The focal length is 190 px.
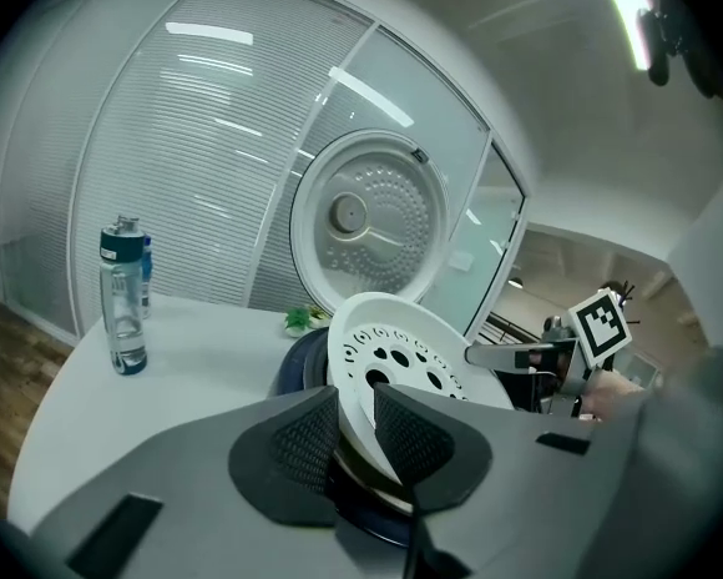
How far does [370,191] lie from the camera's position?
0.224 metres

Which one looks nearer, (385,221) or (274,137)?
(385,221)

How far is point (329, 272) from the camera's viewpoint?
0.765ft

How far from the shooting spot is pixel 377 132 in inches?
7.34

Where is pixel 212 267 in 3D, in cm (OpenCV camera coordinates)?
(-68.6, -10.3, 73.3)

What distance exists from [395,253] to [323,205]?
0.132 metres

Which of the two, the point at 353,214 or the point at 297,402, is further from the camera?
the point at 353,214

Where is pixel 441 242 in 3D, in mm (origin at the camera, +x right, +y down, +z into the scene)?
(144, -84, 319)

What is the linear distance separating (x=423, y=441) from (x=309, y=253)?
0.193 meters

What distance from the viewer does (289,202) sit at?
0.788m

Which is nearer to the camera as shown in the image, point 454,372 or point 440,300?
point 454,372

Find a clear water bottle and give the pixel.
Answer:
(124, 301)

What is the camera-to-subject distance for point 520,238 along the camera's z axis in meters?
1.648

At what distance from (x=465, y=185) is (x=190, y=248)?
5.499 ft

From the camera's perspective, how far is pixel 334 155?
17.5 cm

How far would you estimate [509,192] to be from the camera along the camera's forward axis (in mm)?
1474

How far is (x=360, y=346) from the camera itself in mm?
159

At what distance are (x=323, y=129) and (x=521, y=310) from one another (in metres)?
5.287
